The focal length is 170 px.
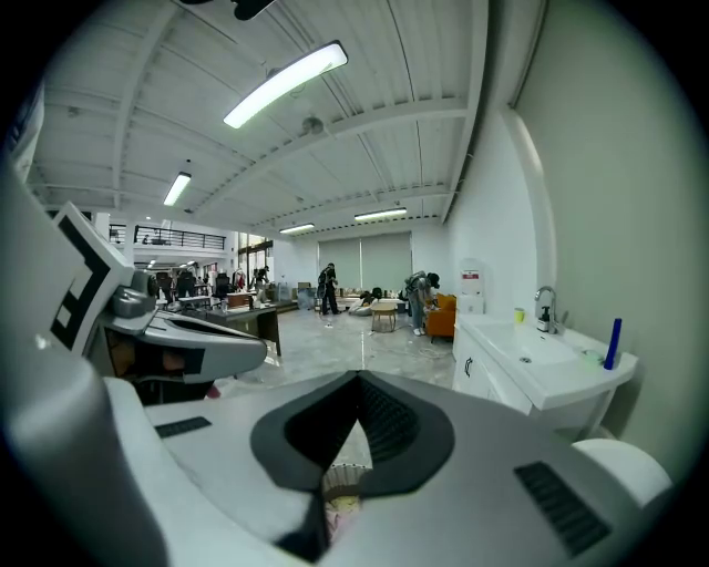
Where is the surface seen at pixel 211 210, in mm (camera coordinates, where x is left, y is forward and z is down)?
(3523, 3073, -1897)

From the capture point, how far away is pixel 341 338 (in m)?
3.112

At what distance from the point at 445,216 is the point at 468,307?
3.147 metres

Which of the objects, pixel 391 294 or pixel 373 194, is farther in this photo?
pixel 391 294

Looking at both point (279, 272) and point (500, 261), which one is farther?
point (279, 272)

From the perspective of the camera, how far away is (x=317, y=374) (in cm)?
185.5

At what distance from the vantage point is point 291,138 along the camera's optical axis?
1.637m

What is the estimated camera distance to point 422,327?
323.0 centimetres

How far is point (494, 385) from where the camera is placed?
1.687 feet

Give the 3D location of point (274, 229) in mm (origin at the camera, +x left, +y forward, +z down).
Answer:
(2526, 4663, -1821)

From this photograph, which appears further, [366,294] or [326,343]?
[366,294]

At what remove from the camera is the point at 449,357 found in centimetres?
205.1

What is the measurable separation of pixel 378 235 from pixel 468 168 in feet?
10.352

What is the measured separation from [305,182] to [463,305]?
3274 millimetres

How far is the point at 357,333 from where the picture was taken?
336.1 centimetres

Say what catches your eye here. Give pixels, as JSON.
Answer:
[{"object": "basket", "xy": [343, 478]}]

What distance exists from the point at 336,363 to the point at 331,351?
15.79 inches

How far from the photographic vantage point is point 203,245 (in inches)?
167.27
